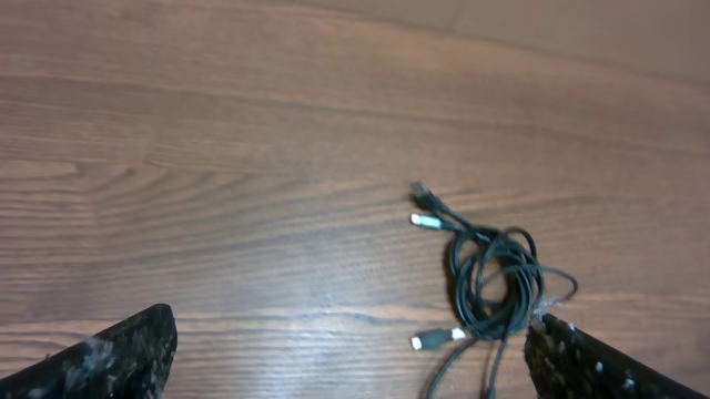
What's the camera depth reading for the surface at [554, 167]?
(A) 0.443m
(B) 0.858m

(A)

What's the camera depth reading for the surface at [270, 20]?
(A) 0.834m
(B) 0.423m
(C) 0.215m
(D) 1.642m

(B)

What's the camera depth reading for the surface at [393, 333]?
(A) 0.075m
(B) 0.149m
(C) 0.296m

(C)

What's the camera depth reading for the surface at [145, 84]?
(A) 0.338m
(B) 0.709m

(A)

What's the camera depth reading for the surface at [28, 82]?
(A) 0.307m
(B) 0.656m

(A)

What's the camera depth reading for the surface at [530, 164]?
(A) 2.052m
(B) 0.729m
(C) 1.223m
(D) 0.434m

(D)

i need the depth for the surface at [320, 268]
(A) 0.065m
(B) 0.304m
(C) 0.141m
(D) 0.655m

(B)

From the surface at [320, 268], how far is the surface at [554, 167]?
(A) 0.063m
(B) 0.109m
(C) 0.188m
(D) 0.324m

(D)

